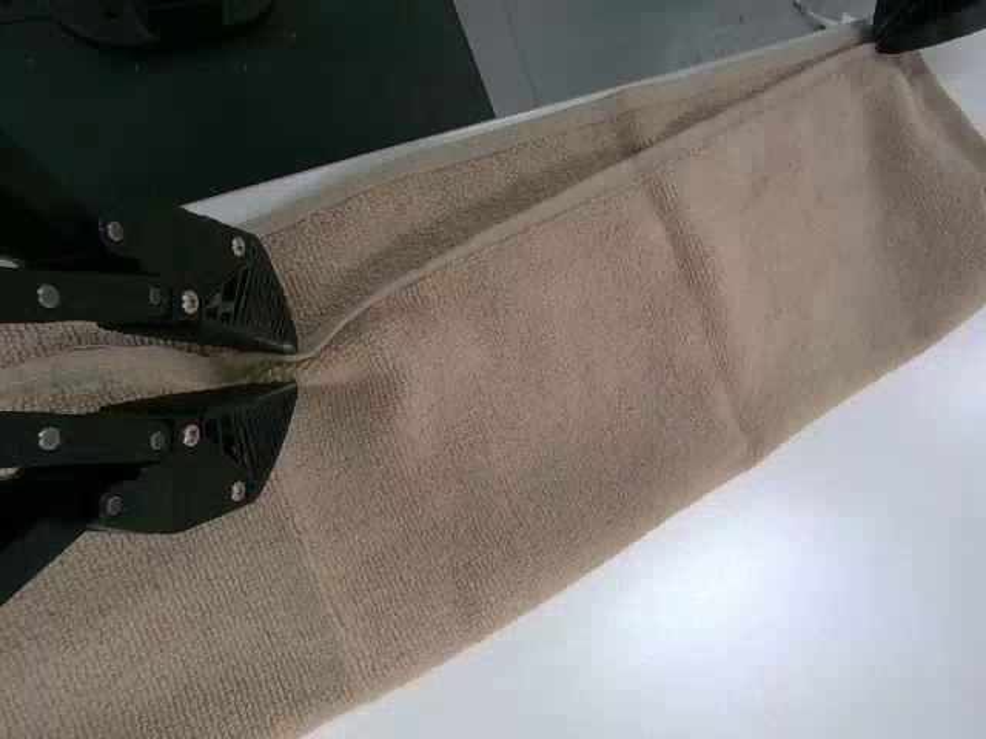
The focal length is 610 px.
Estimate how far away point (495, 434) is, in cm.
23.7
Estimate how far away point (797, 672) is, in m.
0.31
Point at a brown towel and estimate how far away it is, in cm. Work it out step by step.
Position in the image: (573, 314)
Endpoints: (373, 172), (558, 589)
Span in the image = √((558 − 373)² + (589 − 172)²) = 456 px
Real span ≈ 17.7 cm
Depth = focal length × real span / span in the image = 610 × 17.7 / 456 = 23.7 cm
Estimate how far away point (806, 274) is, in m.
0.30
